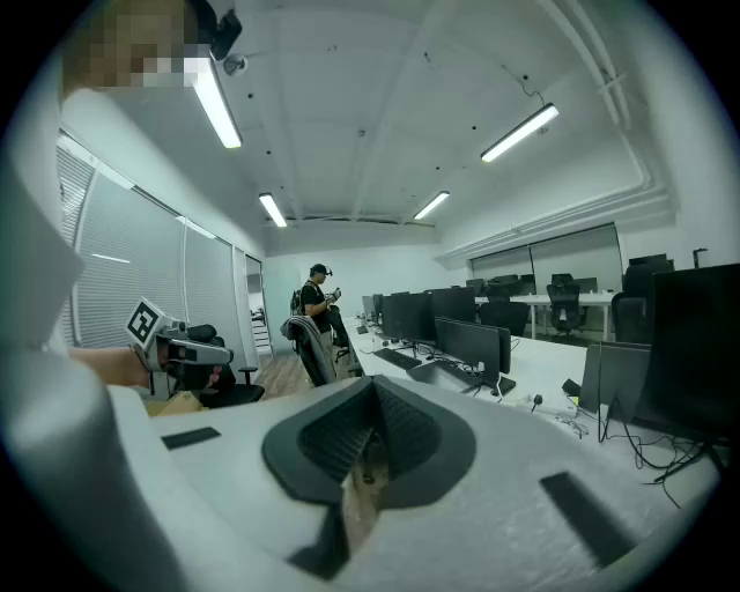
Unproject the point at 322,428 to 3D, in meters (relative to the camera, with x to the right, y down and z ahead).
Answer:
(-0.021, 0.057, 0.060)

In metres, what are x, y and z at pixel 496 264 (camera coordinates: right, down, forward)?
(3.172, -0.694, 3.883)

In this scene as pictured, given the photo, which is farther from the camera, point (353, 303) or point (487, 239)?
point (353, 303)

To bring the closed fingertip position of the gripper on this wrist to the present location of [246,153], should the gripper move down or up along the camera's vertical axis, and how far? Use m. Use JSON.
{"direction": "up", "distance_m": 2.278}

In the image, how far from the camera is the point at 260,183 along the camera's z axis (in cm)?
283.9

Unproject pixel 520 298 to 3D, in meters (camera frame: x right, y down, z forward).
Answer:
(2.804, 0.143, 2.711)

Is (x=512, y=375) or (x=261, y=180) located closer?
(x=512, y=375)

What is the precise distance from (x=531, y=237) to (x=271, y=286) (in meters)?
6.00

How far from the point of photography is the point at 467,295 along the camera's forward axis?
3.821 ft

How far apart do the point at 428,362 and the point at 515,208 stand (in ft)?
11.92

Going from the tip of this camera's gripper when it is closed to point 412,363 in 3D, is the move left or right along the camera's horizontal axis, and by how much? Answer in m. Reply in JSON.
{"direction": "right", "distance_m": 0.275}

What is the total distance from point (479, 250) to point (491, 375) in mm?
4168

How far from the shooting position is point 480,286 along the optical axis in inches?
159.35

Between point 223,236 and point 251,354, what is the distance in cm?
212.3

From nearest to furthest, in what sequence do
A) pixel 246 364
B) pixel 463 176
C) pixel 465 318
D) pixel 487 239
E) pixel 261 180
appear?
pixel 465 318
pixel 246 364
pixel 261 180
pixel 463 176
pixel 487 239

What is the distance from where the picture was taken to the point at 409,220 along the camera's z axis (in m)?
5.07

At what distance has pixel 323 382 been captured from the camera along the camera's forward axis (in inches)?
38.69

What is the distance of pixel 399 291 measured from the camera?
193.01 inches

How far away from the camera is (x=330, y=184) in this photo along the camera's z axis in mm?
3376

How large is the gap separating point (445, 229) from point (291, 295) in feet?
15.96

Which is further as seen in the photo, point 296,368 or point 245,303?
point 296,368

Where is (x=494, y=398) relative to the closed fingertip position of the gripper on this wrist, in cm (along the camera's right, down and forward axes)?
(53.3, 40.9, 48.6)

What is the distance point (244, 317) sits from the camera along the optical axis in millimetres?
2745

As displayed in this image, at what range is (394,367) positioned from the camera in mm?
1133

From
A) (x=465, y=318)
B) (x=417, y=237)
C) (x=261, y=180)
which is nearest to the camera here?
(x=465, y=318)

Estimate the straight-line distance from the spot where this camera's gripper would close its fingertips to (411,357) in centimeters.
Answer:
121.5

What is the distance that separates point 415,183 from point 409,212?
1.38 meters
